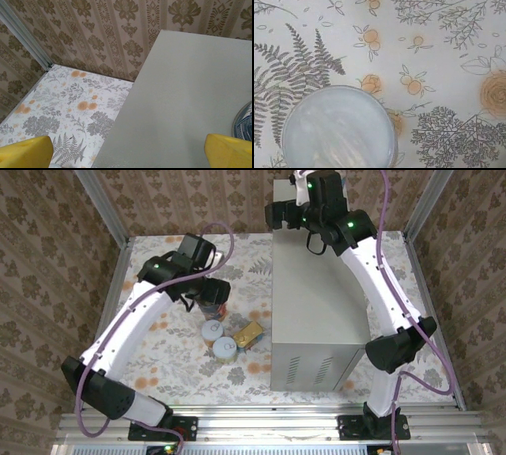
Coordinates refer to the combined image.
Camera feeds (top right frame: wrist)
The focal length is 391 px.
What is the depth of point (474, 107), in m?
0.344
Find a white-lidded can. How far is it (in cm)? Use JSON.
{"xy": [338, 142], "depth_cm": 25.8}
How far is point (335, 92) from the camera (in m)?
0.261
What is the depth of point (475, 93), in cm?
34.5
